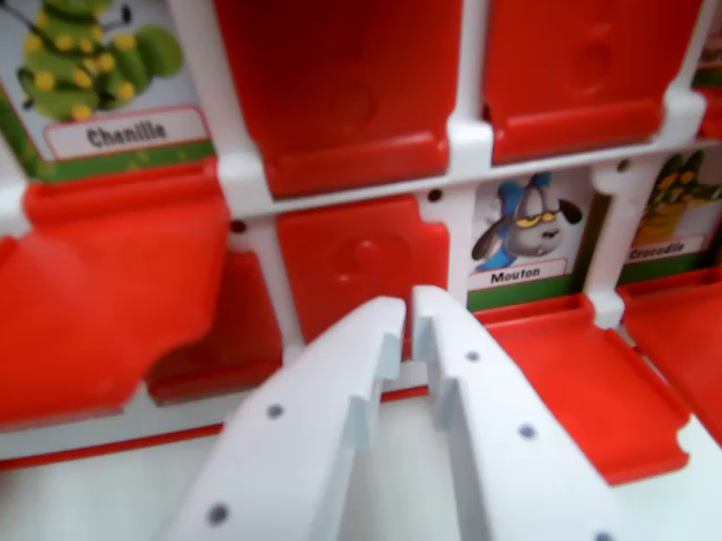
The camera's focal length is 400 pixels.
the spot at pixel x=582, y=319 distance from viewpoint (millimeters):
80
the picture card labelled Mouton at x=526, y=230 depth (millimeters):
76
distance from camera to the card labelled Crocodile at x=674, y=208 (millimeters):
78
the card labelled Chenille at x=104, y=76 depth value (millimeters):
51
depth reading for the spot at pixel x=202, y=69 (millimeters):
48
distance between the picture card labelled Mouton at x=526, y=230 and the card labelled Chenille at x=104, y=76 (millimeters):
72
